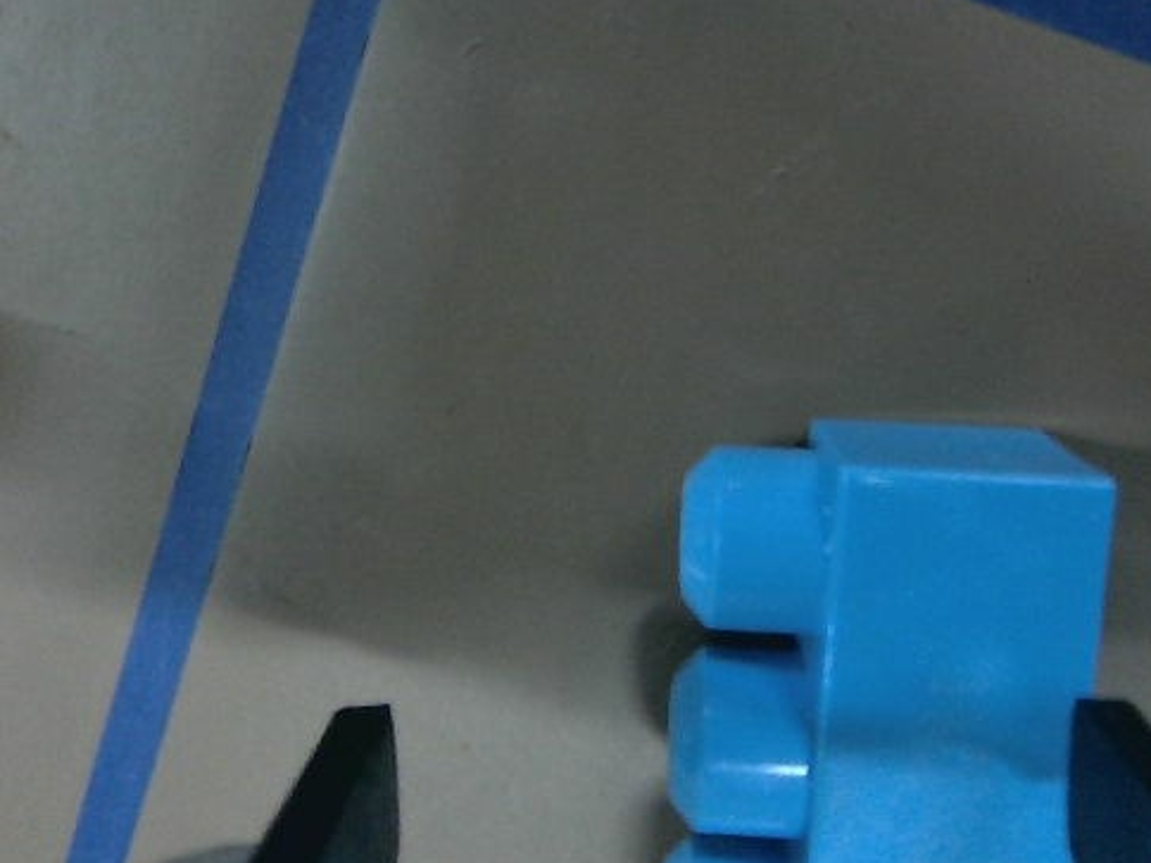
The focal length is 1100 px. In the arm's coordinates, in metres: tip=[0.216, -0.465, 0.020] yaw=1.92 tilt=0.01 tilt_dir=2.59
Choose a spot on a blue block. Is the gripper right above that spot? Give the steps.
Blue block: at (888, 754)
Spot straight below the gripper: (738, 720)
Offset right in the picture ≈ 0.020 m
Offset up in the picture ≈ -0.001 m
Picture right, in the arm's axes = (cos(yaw), sin(yaw)) = (cos(1.92), sin(1.92)) = (-0.342, 0.940)
Picture up, in the arm's axes = (-sin(yaw), cos(yaw)) = (-0.940, -0.342)
Move = offset right × picture right + offset up × picture up = 0.020 × (-0.342, 0.940) + (-0.001) × (-0.940, -0.342) = (-0.006, 0.019) m
New position = tip + move = (0.216, -0.465) + (-0.006, 0.019) = (0.210, -0.446) m
Length of the move = √((-0.006)² + 0.019²) = 0.01992 m
Lined up (within 0.02 m)? 0.01992 < 0.02, so yes
